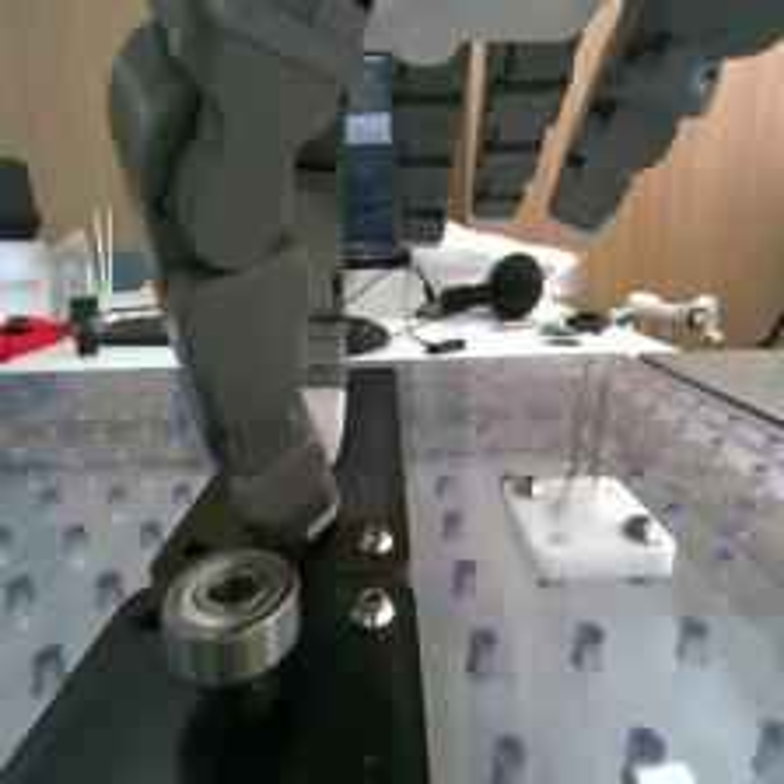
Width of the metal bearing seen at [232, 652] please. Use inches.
About 1.0 inches.
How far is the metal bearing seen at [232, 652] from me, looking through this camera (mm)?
The camera is 78 millimetres from the metal bearing seen at [232, 652].
